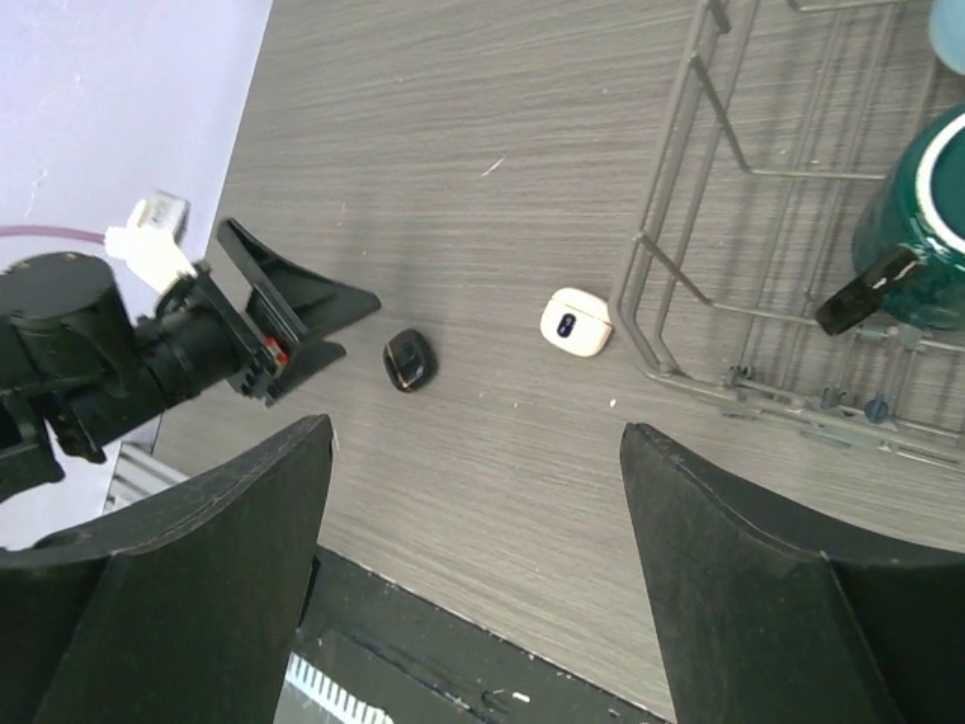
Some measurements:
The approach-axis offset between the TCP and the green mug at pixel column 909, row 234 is 0.11 metres.
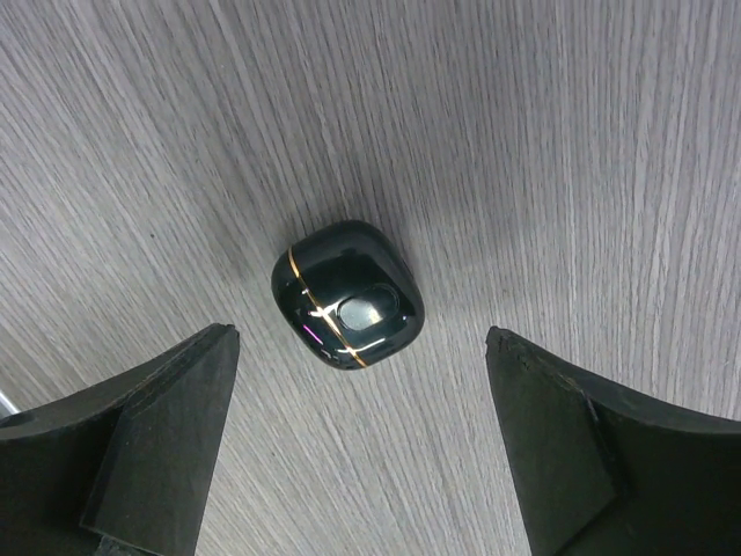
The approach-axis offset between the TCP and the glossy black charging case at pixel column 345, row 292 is 0.01 metres.
